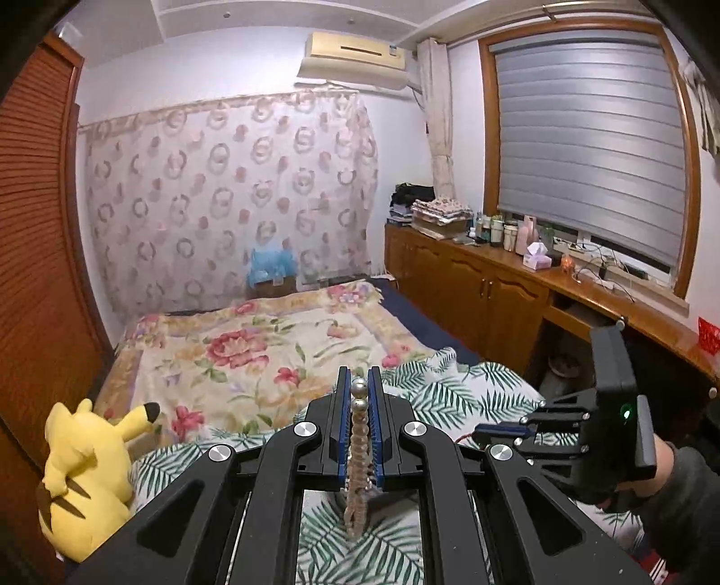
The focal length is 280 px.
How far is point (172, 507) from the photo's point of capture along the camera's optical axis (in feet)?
0.135

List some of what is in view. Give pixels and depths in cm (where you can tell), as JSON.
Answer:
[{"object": "yellow plush toy", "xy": [85, 468]}, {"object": "floral bed", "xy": [252, 355], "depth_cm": 101.9}, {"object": "white pearl necklace", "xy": [358, 432]}]

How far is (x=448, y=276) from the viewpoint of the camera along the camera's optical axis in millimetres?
1747

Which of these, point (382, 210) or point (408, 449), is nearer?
point (408, 449)

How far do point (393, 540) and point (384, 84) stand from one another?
260.6 cm

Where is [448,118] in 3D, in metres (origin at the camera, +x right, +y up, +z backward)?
(0.711, 1.507, -1.759)

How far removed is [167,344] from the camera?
3.337ft

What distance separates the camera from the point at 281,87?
150.8cm

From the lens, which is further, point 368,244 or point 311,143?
point 368,244

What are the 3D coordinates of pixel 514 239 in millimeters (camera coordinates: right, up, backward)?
(967, 419, -1507)

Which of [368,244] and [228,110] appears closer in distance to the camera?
[228,110]

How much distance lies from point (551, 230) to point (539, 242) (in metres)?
0.213

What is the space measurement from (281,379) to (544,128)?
203.0 centimetres

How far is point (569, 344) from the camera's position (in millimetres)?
1355

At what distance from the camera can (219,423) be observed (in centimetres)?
67.2

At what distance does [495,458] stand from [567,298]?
1429 millimetres

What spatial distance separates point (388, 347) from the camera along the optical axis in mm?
1071

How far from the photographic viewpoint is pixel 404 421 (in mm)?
85
